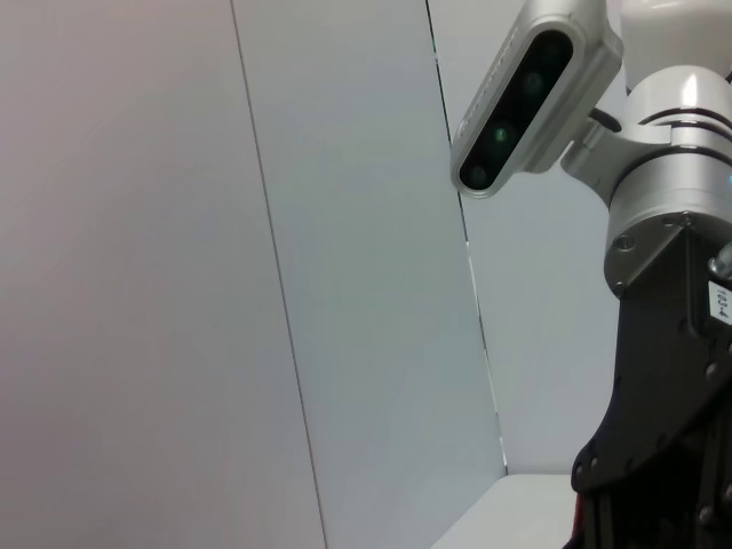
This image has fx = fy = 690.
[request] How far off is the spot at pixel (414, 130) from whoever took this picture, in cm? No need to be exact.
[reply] about 88 centimeters
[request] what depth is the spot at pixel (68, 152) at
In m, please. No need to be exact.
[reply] about 0.48 meters
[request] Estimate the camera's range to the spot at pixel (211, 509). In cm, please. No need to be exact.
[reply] about 54 centimeters
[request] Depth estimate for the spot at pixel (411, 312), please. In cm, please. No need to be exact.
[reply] about 83 centimeters
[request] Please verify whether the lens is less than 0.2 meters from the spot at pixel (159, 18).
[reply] no
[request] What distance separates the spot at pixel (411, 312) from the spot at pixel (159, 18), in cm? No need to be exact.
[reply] about 43 centimeters
